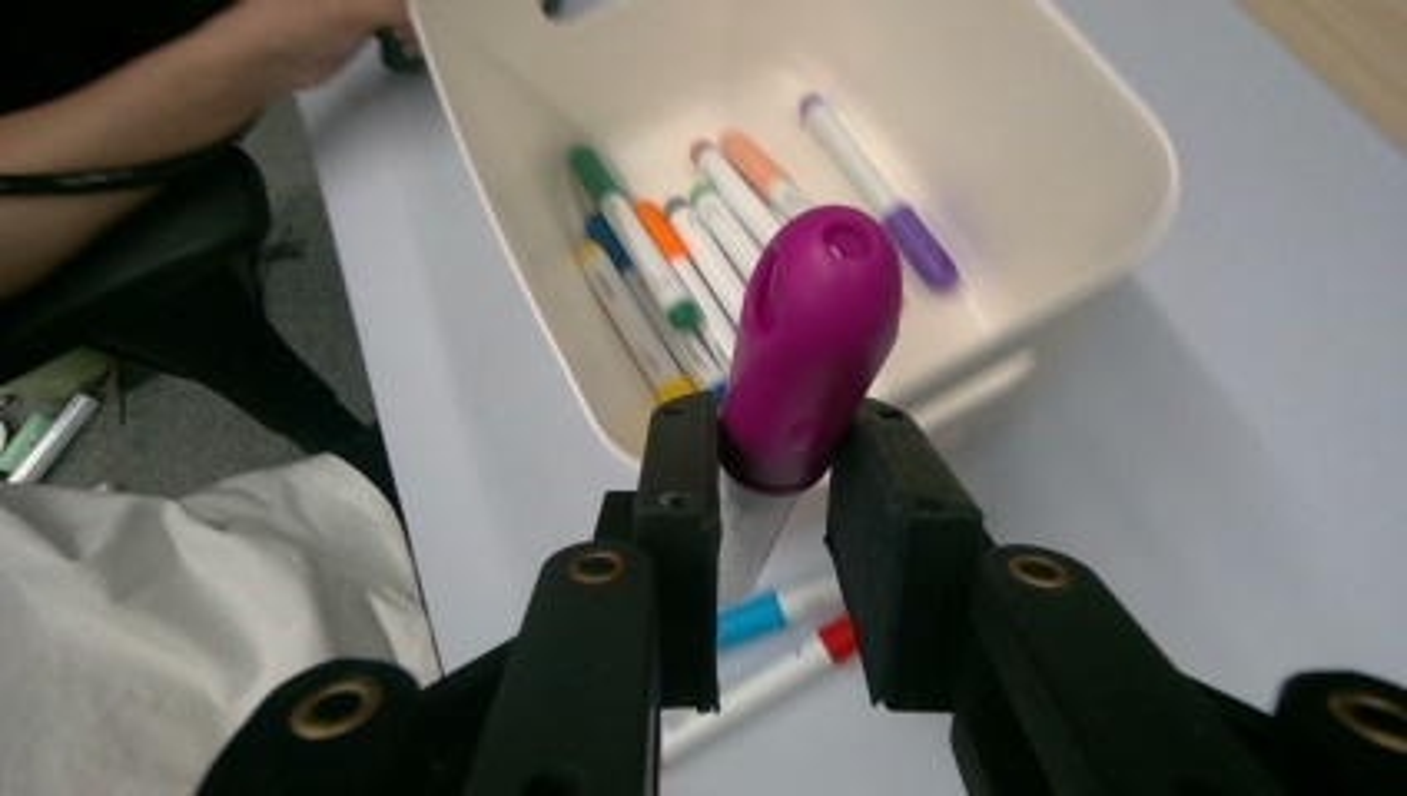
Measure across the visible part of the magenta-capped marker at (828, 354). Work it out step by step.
True span ≈ 1.7 cm
Edge pixels: (739, 336), (882, 365)
Span in the image = sqrt((882 - 739)^2 + (365 - 336)^2) = 146 px
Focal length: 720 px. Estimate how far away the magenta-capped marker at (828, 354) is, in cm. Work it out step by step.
Depth = focal length * true span / span in the image = 720 * 1.7 / 146 = 8.4 cm
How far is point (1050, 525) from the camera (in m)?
0.305
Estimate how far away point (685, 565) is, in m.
0.077
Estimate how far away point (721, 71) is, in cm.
39.3
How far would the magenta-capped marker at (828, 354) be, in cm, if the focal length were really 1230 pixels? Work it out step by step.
Depth = focal length * true span / span in the image = 1230 * 1.7 / 146 = 14.3 cm
